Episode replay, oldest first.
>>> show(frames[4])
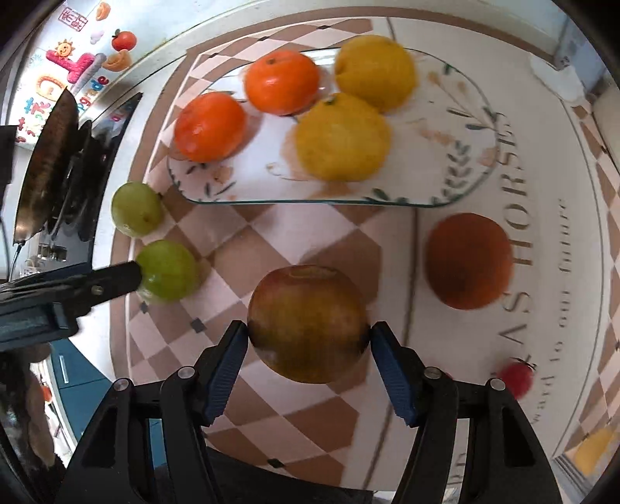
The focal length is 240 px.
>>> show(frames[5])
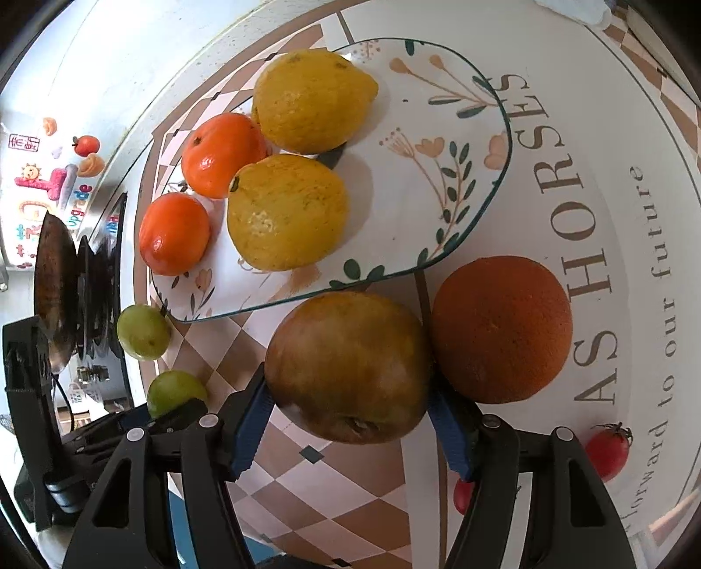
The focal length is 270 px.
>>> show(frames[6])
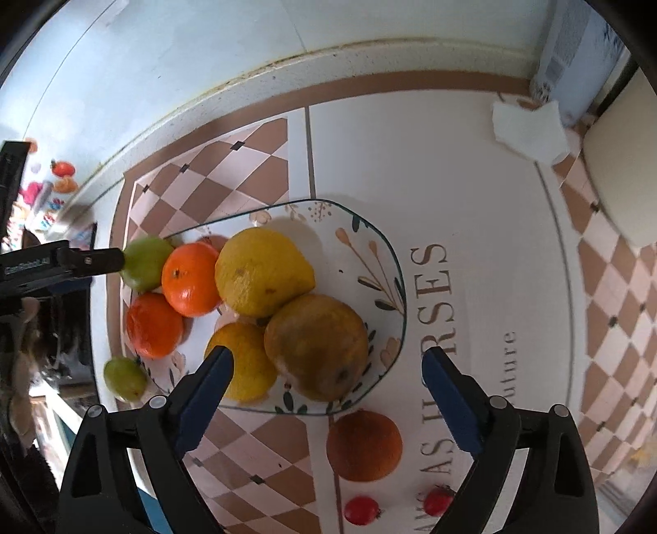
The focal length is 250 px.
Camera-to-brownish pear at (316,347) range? It's roughly 12.3 centimeters from the lens.
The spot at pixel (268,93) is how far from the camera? It's 23.2 centimeters away.
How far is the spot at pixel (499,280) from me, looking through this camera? It's 16.6 centimeters away.
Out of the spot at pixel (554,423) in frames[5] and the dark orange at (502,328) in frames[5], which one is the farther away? Looks like the spot at pixel (554,423) in frames[5].
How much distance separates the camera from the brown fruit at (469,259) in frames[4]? About 10.0 centimeters from the camera.
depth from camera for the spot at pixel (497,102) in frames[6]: Estimated at 17.3 centimeters.
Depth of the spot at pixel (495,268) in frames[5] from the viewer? The depth is 7.9 centimeters.
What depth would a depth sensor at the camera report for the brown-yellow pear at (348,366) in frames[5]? The brown-yellow pear at (348,366) in frames[5] sits about 8.7 centimeters away.
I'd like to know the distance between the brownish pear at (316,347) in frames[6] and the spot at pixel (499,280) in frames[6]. It's about 15.0 centimeters.
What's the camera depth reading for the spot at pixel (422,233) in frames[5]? The depth is 11.1 centimeters.
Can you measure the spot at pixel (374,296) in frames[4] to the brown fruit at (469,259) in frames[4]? The distance is about 6.8 centimeters.
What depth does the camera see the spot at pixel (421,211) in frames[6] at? 18.7 centimeters, roughly.
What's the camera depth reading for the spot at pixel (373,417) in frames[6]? Estimated at 14.9 centimeters.
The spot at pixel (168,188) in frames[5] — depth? About 19.3 centimeters.
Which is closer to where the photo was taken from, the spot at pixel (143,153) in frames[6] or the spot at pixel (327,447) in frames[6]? Going with the spot at pixel (327,447) in frames[6].
